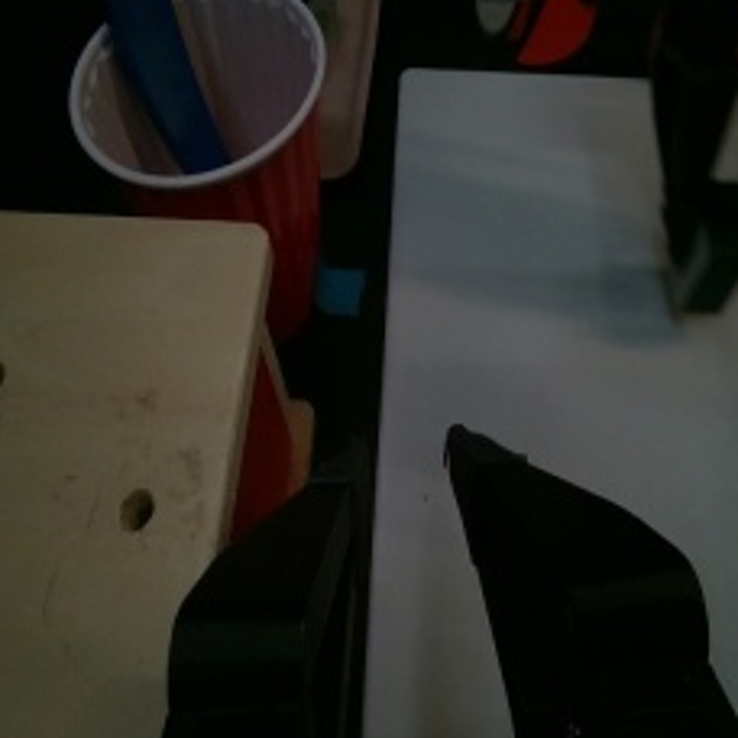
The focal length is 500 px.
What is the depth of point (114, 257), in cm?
15.0
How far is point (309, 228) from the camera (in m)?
0.21
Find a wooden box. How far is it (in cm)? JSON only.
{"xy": [98, 380], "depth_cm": 13.5}
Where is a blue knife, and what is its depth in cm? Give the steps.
Pixel: (156, 50)
Opposite edges: (123, 74), (187, 53)
Apparent size = √((187 - 123)² + (74 - 53)²) = 67 px
Actual size ≈ 2.5 cm
Depth = focal length × actual size / apparent size = 500 × 2.5 / 67 = 18.7 cm
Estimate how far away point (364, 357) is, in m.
0.25
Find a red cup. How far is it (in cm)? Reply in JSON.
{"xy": [215, 89], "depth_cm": 22.7}
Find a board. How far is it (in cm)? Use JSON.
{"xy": [535, 283], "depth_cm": 26.2}
